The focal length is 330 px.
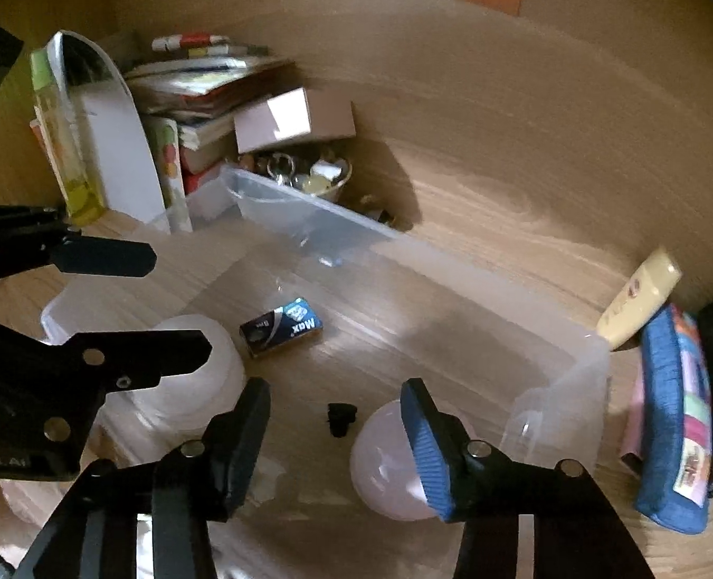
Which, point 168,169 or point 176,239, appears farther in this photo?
point 168,169

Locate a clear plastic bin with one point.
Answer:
(391,236)

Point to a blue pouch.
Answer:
(671,421)

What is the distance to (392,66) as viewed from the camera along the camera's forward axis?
0.688 feet

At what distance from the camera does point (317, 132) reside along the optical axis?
209 mm

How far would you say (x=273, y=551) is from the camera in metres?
0.119

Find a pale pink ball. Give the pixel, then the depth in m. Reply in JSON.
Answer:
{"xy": [386, 465], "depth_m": 0.121}

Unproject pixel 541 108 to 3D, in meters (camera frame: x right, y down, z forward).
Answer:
(0.136, -0.132, 0.181)

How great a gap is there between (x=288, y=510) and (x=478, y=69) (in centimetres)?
30.2

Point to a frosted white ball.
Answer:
(201, 378)

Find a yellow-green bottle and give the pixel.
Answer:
[67, 136]

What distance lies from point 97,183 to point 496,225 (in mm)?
412

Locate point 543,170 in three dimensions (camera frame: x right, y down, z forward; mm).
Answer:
(146, -94, 212)

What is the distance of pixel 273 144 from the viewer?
0.723 ft

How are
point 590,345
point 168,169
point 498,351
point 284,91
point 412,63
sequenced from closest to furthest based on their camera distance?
point 590,345
point 498,351
point 412,63
point 168,169
point 284,91

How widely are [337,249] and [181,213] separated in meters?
0.102

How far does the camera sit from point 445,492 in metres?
0.067

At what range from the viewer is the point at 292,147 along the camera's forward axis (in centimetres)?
23.9

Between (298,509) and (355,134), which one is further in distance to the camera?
(355,134)

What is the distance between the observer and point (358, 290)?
0.216 metres

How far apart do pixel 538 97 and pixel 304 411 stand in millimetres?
263

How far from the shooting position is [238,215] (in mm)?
224
